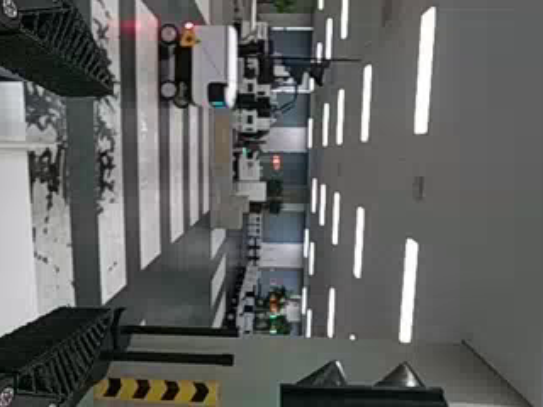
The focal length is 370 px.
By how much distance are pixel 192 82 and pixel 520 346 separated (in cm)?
328.5

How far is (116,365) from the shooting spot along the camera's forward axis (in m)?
2.48

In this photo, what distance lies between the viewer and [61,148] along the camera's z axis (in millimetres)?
1869

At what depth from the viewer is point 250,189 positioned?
10768mm

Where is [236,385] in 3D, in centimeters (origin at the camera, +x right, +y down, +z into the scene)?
(-22.7, 117.9, 236.2)

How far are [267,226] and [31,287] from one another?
41.425 ft

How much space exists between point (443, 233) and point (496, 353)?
3.745 feet

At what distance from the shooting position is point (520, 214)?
243.9 centimetres

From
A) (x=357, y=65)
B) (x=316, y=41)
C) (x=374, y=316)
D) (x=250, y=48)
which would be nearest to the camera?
(x=374, y=316)

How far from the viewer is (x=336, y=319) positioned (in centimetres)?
805.4

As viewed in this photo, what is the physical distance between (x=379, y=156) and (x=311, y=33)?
825.2 cm

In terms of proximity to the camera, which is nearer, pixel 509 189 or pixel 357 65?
pixel 509 189

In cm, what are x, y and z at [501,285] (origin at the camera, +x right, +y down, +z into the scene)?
(157.8, 56.8, 261.6)

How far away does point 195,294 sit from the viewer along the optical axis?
5.45m

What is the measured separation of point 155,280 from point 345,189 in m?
5.28

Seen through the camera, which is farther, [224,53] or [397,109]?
[397,109]

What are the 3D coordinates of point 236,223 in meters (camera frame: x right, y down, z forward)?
(-0.643, 0.355, 6.703)

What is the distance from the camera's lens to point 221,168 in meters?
7.07

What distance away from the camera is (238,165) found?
30.223 ft

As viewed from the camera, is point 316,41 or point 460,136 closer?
point 460,136

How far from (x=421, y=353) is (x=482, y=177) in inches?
56.06

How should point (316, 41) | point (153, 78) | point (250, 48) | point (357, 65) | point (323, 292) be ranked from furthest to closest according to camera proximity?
point (316, 41), point (323, 292), point (250, 48), point (357, 65), point (153, 78)

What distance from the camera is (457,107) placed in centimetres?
328.8
